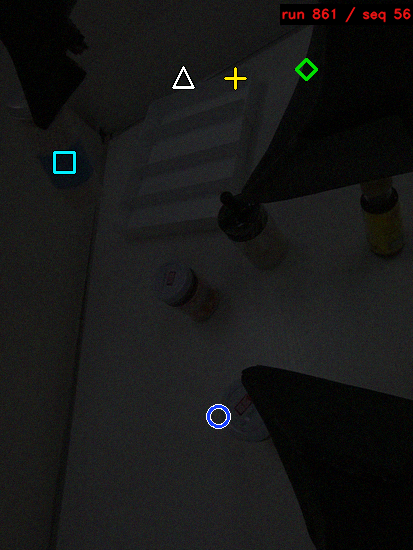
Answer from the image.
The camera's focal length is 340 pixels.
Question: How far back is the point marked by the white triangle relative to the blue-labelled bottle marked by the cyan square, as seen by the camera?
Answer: 44.0 cm

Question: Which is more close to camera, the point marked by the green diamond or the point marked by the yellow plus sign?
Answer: the point marked by the green diamond

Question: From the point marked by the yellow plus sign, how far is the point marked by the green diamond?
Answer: 72.0 cm

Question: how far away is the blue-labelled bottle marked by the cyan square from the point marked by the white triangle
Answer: 58.0 cm

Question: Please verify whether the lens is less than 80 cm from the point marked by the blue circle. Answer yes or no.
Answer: yes

